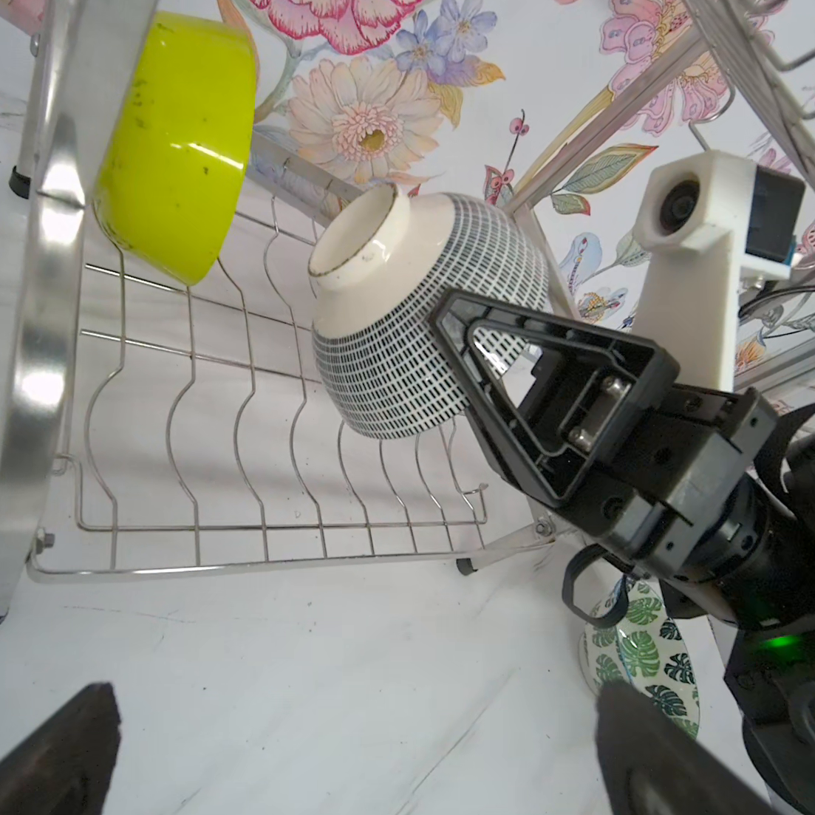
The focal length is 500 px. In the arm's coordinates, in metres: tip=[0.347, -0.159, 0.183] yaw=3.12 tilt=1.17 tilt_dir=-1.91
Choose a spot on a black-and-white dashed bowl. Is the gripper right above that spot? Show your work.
Black-and-white dashed bowl: pixel (393, 307)
Going straight down, the gripper lands at: (107, 760)
Error right in the image ≈ 0.026 m
Error up in the image ≈ 0.131 m
Image right, in the arm's axes = (cos(yaw), sin(yaw)) = (cos(3.12), sin(3.12)) = (-1.000, 0.022)
Image up, in the arm's axes = (-sin(yaw), cos(yaw)) = (-0.022, -1.000)
Move = error right × image right + error up × image up = 0.026 × (-1.000, 0.022) + 0.131 × (-0.022, -1.000) = (-0.029, -0.130) m
Goal = tip + move = (0.347, -0.159) + (-0.029, -0.130) = (0.318, -0.289) m
Distance to move = √((-0.029)² + (-0.130)²) = 0.133 m
Lined up (within 0.02 m)? 0.133 ≥ 0.02, so no
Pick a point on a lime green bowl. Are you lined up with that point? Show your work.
Lime green bowl: pixel (171, 145)
Going straight down, the gripper lands at: (107, 760)
Error right in the image ≈ -0.059 m, after correcting for the viewing angle (in raw pixels, the point is right of the landing spot)
Error up in the image ≈ 0.190 m
Image right, in the arm's axes = (cos(yaw), sin(yaw)) = (cos(3.12), sin(3.12)) = (-1.000, 0.022)
Image up, in the arm's axes = (-sin(yaw), cos(yaw)) = (-0.022, -1.000)
Move = error right × image right + error up × image up = -0.059 × (-1.000, 0.022) + 0.190 × (-0.022, -1.000) = (0.055, -0.191) m
Goal = tip + move = (0.347, -0.159) + (0.055, -0.191) = (0.402, -0.350) m
Distance to move = √(0.055² + (-0.191)²) = 0.199 m
Lined up (within 0.02 m)? 0.199 ≥ 0.02, so no
